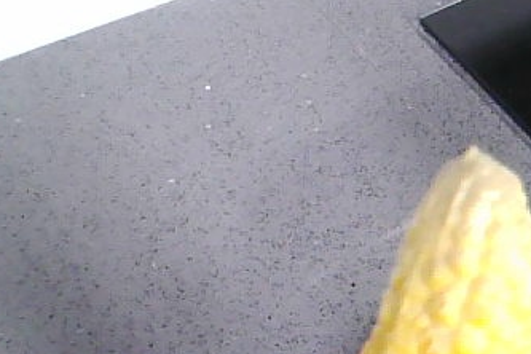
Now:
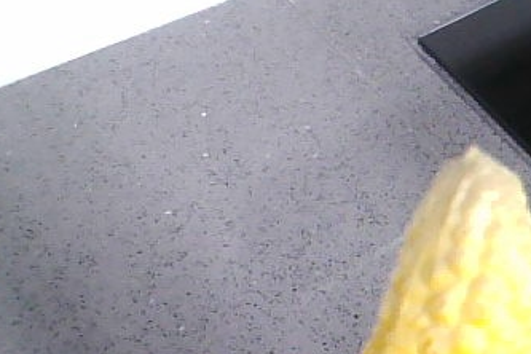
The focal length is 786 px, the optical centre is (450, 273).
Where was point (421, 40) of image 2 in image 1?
[423, 21]
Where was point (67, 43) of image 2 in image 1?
[76, 16]
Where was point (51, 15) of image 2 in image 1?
out of view
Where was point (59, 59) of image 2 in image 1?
[68, 32]
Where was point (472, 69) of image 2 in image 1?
[472, 49]
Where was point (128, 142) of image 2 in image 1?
[133, 113]
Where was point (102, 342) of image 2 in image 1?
[104, 302]
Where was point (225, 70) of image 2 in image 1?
[230, 46]
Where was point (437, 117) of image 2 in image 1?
[437, 95]
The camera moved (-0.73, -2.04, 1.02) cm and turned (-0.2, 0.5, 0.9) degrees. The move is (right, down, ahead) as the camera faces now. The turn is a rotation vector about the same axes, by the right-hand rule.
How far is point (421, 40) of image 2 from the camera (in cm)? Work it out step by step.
In image 1: (423, 21)
Lens distortion: small
Corrected for the turn = (423, 21) rotated by (0.2, -0.5, -0.9) degrees = (412, 18)
Disparity in y = 18 − 40 = -22 px
Pixels from centre = 18 − 273 = -255 px
Depth = (focal length × move down − pixels from centre × move ahead) ÷ disparity = (786 × (-2.04) − (-255) × 1.02) ÷ (-22) = (-1603.44 − (-260.1)) ÷ (-22) = -1343.34 ÷ (-22) = 61.1 cm
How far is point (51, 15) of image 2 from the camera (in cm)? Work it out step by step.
In image 1: out of view, so can't triangulate
Depth by eye ≈ 49.9 cm
